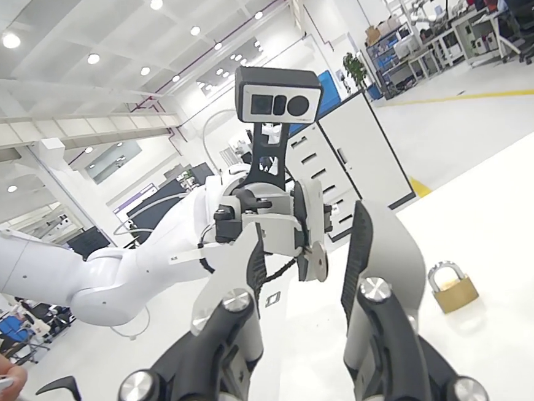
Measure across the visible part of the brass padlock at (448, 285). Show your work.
Actual size ≈ 4.1 cm
Endpoints: (433, 294), (466, 275)
Apparent size = √((466 − 433)² + (294 − 275)²) = 38 px
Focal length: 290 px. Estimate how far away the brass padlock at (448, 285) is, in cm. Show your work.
Distance = focal length × actual size / apparent size = 290 × 4.1 / 38 = 31.3 cm
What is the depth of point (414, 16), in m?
5.30
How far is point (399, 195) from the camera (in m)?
2.26
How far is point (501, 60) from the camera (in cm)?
379.3
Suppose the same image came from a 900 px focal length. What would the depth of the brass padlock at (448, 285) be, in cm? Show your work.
Distance = focal length × actual size / apparent size = 900 × 4.1 / 38 = 97.1 cm
